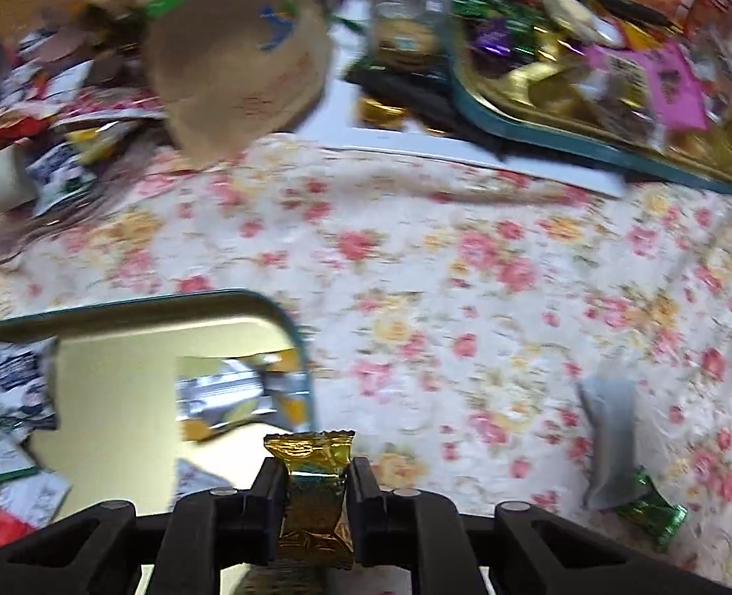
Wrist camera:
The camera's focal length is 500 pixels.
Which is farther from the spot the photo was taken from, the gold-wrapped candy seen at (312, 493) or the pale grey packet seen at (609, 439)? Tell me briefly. The pale grey packet, by depth.
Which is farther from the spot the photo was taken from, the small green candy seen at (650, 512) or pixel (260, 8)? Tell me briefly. Pixel (260, 8), by depth.
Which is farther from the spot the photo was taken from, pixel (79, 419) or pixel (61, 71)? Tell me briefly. Pixel (61, 71), by depth.
